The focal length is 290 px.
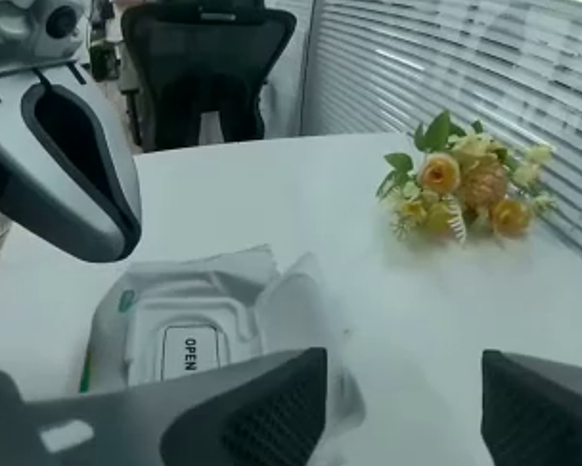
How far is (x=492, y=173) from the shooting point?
26.4 centimetres

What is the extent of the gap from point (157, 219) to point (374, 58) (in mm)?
620

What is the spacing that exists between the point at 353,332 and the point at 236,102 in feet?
3.655

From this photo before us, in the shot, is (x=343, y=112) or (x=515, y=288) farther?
(x=343, y=112)

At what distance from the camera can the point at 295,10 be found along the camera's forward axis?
37.71 inches

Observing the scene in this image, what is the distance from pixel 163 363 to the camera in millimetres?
156

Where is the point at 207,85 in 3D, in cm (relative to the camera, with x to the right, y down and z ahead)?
(-32.1, -50.8, 101.0)

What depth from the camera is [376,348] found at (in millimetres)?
196

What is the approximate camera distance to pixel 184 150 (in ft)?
1.345

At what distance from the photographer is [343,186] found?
14.01 inches

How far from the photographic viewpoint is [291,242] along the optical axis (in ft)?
0.917

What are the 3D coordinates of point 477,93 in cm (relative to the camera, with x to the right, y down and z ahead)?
(30.1, -24.2, 38.7)

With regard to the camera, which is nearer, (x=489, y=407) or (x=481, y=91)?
(x=489, y=407)

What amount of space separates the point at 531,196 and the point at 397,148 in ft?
0.826

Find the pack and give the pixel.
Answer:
(182, 328)

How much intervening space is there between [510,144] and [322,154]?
302 millimetres

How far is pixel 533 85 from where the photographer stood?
11.43 inches

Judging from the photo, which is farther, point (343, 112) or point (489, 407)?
point (343, 112)
